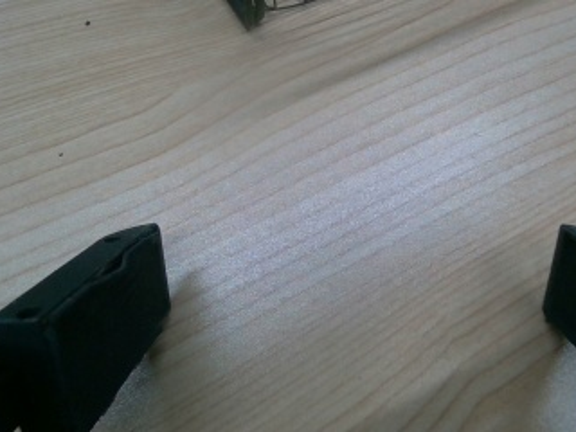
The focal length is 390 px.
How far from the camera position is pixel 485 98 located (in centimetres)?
12.3

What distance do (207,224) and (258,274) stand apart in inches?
0.82

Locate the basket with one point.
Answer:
[249,9]

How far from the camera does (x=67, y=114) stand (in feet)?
0.430

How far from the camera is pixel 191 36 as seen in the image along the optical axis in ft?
0.471

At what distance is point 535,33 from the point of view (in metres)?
0.135

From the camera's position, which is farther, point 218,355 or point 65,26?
point 65,26

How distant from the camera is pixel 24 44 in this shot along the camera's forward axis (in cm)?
14.7

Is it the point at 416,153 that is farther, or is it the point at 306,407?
the point at 416,153

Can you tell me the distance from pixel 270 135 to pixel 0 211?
80 millimetres

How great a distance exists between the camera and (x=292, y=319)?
0.319 ft

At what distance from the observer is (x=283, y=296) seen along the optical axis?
0.100 metres

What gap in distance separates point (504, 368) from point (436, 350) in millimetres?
16

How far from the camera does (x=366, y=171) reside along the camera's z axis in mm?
114

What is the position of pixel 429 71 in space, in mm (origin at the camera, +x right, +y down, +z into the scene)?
(48, -49, 130)

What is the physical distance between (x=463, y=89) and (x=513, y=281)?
2.59 inches

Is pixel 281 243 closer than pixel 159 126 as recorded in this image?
Yes

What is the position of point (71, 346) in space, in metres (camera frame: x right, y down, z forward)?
(-0.032, 0.020, 0.061)
